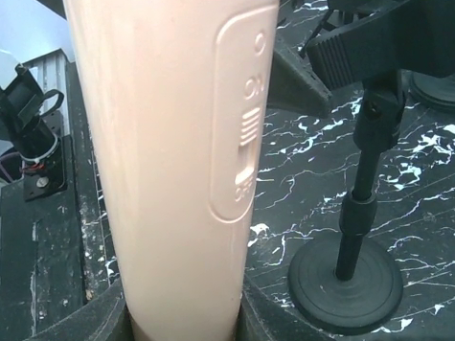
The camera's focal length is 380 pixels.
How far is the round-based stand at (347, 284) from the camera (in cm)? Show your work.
Physical size ≈ 10.7 cm
Edges: (289, 276), (401, 293)
Size in pixels = √((401 - 289)² + (293 - 276)²) = 113 px
Depth = focal length · physical size / size in pixels = 380 · 10.7 / 113 = 36.0 cm
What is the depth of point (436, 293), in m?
0.358
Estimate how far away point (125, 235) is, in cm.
7.4
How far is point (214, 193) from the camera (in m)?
0.066
